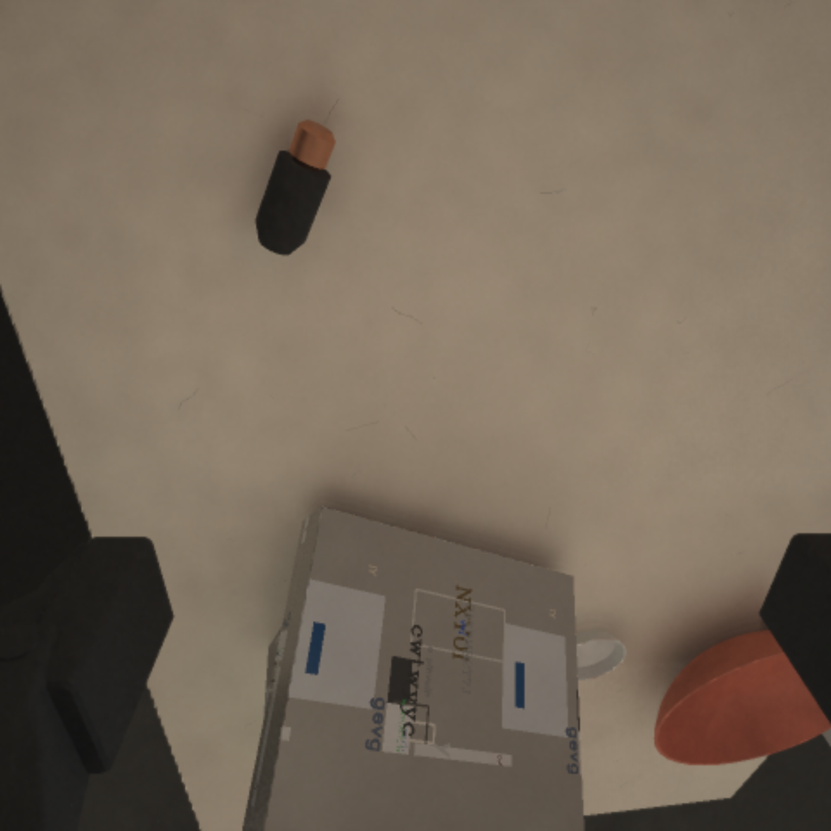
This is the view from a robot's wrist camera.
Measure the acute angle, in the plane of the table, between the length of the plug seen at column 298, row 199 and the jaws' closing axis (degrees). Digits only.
64
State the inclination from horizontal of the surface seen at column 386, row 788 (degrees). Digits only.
64
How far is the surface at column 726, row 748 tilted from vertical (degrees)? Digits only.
34
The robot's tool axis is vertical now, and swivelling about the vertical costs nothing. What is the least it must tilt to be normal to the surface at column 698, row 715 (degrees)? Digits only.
37
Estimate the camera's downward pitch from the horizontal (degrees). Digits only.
52
